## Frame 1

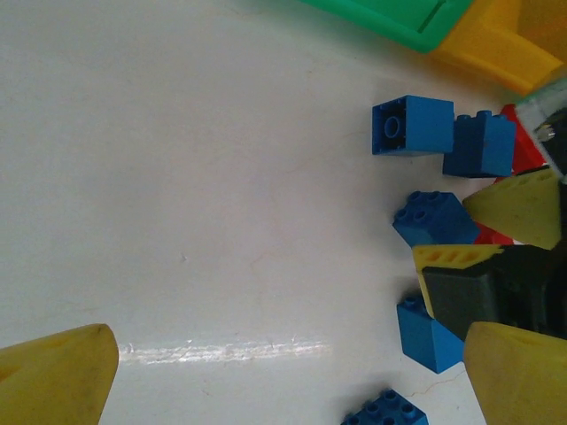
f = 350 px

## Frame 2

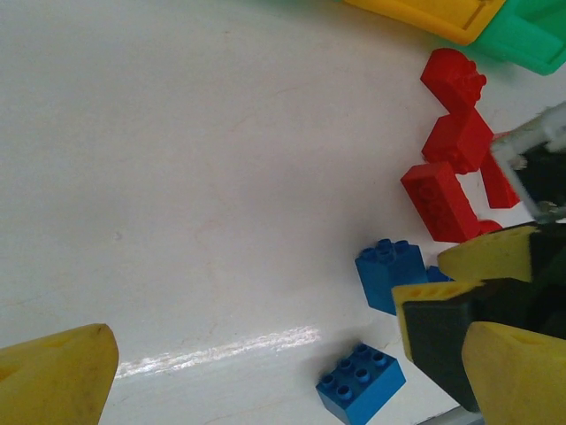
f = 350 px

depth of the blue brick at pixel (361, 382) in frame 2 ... 216 millimeters
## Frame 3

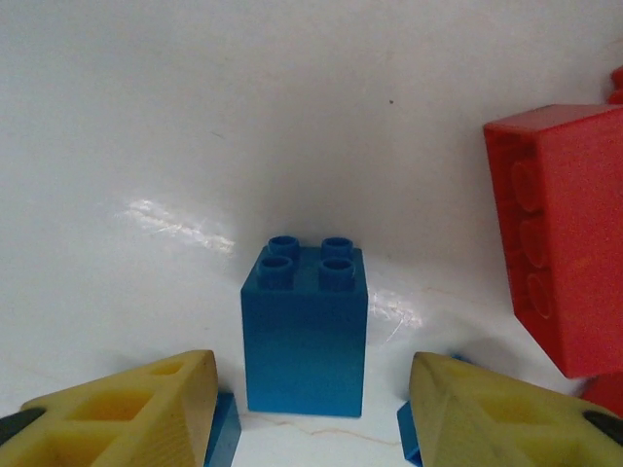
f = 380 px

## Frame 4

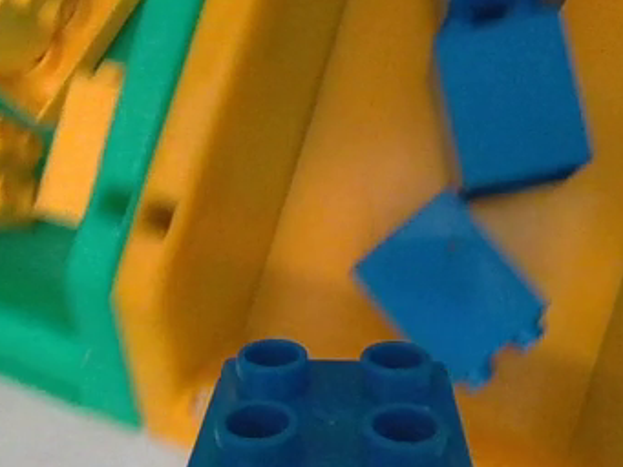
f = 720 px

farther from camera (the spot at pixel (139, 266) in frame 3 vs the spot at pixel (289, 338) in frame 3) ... the spot at pixel (139, 266) in frame 3
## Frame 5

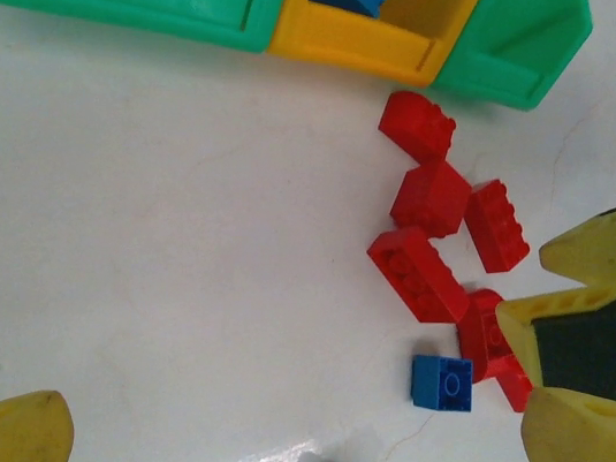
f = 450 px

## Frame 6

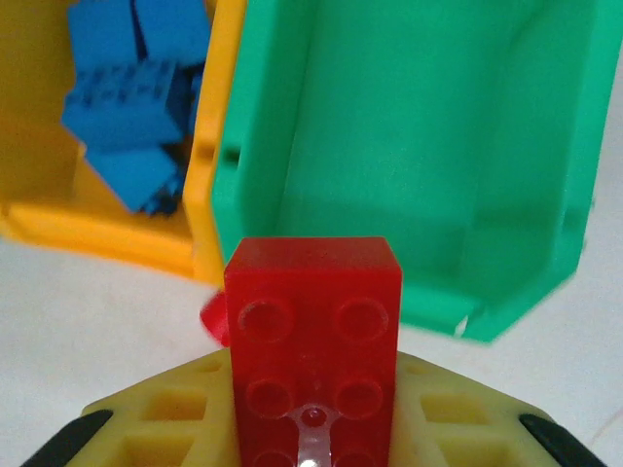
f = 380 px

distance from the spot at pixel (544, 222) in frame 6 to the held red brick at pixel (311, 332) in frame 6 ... 101 millimeters
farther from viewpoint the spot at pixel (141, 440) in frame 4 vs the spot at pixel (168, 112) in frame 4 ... the spot at pixel (141, 440) in frame 4
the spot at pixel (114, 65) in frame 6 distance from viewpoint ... 174 millimeters
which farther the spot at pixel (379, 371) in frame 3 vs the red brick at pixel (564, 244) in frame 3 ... the spot at pixel (379, 371) in frame 3
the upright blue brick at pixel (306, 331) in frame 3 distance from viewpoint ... 96 millimeters
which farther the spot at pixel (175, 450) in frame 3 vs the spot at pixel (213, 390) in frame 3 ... the spot at pixel (213, 390) in frame 3
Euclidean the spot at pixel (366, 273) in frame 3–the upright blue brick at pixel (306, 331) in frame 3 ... 36 millimeters
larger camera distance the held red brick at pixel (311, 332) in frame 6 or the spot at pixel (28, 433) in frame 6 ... the spot at pixel (28, 433) in frame 6
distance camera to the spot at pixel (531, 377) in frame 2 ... 70 millimeters
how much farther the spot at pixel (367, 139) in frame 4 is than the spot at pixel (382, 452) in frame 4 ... 136 millimeters
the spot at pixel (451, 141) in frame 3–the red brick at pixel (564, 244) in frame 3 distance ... 41 millimeters
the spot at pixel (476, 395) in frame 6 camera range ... 69 millimeters
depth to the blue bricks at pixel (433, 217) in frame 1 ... 215 millimeters
